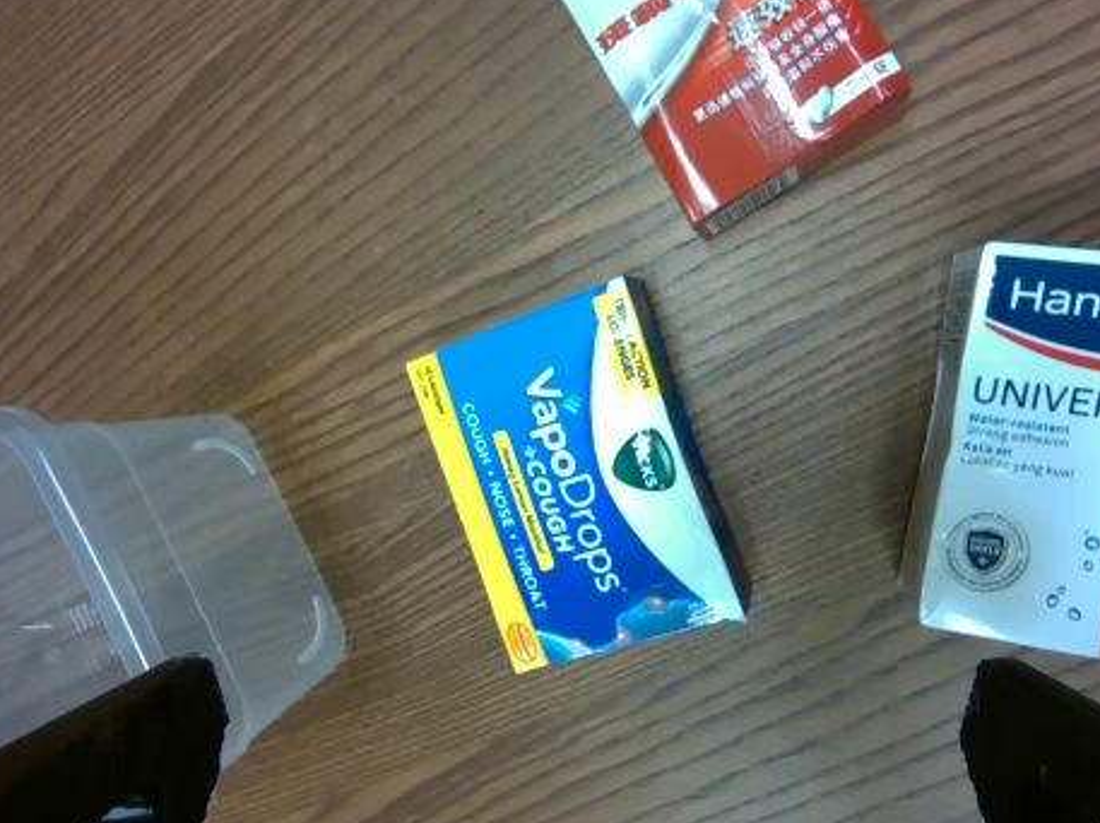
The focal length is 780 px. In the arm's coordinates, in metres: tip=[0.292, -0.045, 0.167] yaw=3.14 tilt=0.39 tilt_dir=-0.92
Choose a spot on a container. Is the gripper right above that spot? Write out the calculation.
Container: at (20, 516)
Where the gripper would land: (706, 466)
Gap right in the picture ≈ -0.307 m
Gap up in the picture ≈ -0.042 m
Picture right, in the arm's axes = (cos(yaw), sin(yaw)) = (cos(3.14), sin(3.14)) = (-1.000, 0.002)
Picture up, in the arm's axes = (-sin(yaw), cos(yaw)) = (-0.002, -1.000)
Move = gap right × picture right + gap up × picture up = -0.307 × (-1.000, 0.002) + (-0.042) × (-0.002, -1.000) = (0.307, 0.041) m
New position = tip + move = (0.292, -0.045) + (0.307, 0.041) = (0.599, -0.004) m
Distance to move = √(0.307² + 0.041²) = 0.310 m
Lined up (within 0.02 m)? 0.310 ≥ 0.02, so no
